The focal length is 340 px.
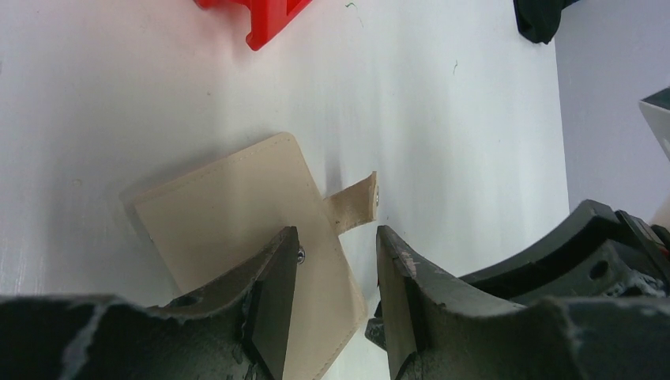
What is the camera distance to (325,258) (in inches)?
6.75

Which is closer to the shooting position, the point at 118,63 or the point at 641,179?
the point at 118,63

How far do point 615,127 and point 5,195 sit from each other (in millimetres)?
735

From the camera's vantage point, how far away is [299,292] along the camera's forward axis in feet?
0.520

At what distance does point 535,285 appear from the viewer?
15.0cm

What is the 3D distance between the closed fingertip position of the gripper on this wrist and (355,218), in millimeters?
28

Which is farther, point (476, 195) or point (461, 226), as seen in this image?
point (476, 195)

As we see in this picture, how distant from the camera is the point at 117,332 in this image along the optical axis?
0.034 metres

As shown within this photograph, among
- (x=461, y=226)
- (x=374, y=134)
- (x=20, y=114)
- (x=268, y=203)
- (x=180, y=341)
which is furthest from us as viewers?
(x=461, y=226)

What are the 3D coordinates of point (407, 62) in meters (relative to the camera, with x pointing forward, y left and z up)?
(0.253, -0.050, 0.095)

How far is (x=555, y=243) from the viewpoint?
0.151 metres

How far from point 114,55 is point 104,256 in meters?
0.071

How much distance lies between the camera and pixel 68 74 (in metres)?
0.113

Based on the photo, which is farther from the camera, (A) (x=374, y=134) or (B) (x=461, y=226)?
(B) (x=461, y=226)

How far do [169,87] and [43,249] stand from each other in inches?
2.78

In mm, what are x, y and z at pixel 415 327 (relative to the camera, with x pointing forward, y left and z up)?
(73, -16, -29)

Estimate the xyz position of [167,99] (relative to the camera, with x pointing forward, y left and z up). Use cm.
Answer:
(13.4, 6.8, 3.6)

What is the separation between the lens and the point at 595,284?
0.373ft

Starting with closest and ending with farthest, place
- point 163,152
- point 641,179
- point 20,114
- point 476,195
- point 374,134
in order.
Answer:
point 20,114 < point 163,152 < point 374,134 < point 476,195 < point 641,179

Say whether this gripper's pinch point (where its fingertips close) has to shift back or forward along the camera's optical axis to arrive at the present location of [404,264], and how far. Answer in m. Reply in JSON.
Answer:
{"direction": "back", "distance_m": 0.052}

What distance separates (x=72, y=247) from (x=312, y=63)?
0.454 ft

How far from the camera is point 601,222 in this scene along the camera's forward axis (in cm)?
13.9

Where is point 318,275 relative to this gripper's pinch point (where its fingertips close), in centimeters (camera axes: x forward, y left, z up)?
(1.8, 0.9, -2.2)

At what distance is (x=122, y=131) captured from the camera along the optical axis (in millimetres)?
122

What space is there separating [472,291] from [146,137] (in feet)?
0.401

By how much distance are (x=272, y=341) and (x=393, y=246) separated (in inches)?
1.86

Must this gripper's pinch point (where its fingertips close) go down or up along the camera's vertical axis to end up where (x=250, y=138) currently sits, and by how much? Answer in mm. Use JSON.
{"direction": "up", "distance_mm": 43}
